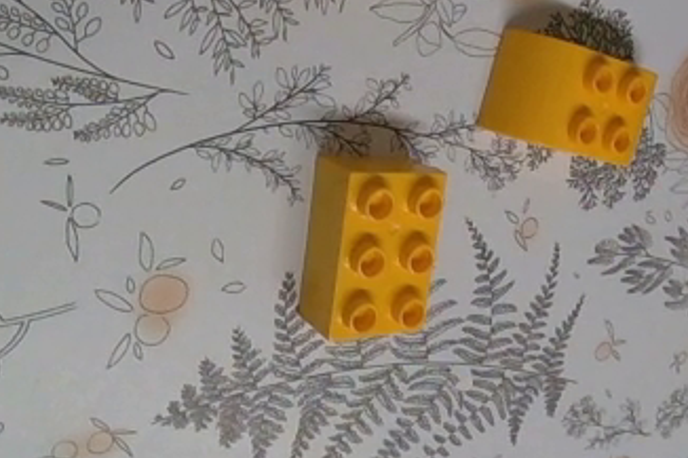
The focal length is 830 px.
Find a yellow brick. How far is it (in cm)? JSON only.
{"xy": [372, 205], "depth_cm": 21.8}
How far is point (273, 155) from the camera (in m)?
0.221
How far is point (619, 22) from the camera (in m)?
0.276
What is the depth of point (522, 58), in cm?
24.6
